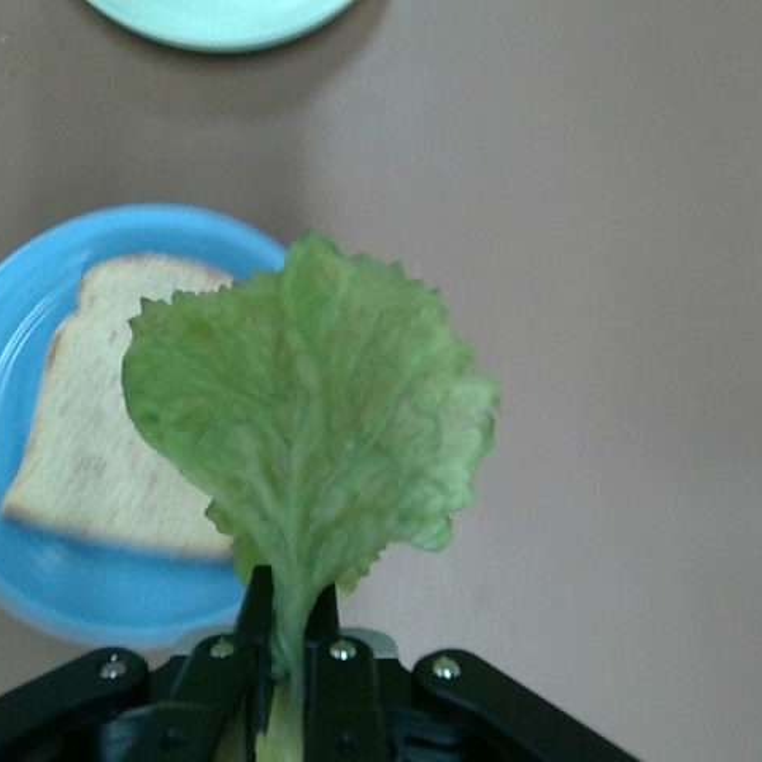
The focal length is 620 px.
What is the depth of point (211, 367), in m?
0.148
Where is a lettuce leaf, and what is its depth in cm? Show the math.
Pixel: (311, 389)
Edge pixels: (214, 522), (497, 399)
Size in the image = √((497 - 214)² + (522 - 399)²) = 309 px
Real size ≈ 7.6 cm
Depth = focal length · real size / size in the image = 620 · 7.6 / 309 = 15.2 cm
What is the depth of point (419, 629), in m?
0.295
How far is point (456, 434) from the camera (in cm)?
14.8
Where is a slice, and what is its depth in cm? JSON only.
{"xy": [92, 483], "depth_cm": 28.0}
